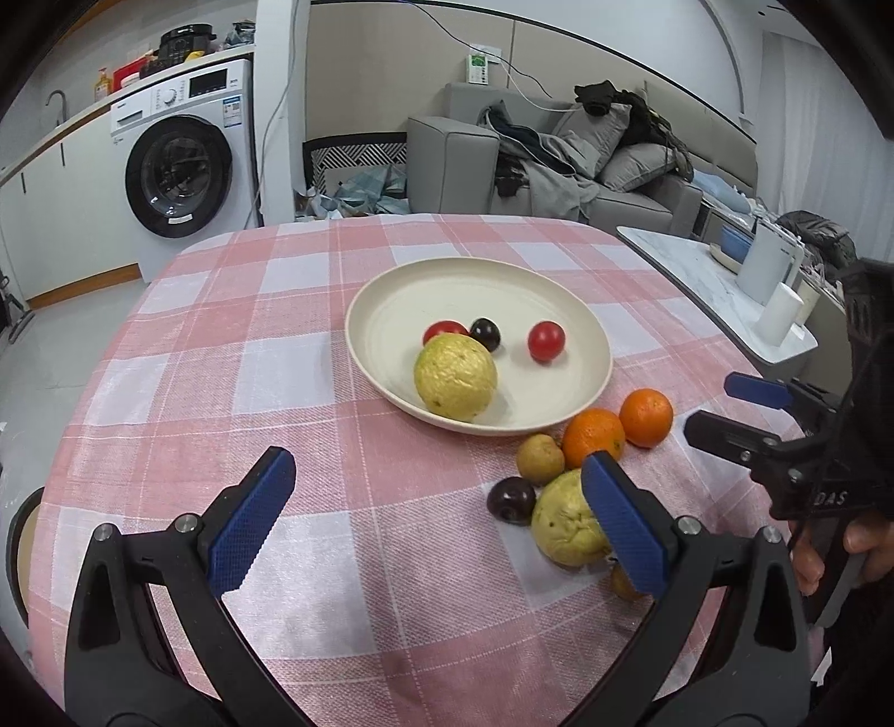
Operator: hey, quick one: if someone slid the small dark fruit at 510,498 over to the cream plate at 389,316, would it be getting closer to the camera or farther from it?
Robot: Farther
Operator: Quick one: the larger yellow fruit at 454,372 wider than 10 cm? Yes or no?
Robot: No
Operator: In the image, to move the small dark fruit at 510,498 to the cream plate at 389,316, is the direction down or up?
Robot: Up
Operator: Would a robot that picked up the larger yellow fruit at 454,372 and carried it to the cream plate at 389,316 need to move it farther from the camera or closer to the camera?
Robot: Farther
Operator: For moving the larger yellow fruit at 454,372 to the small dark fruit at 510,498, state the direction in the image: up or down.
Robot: Down
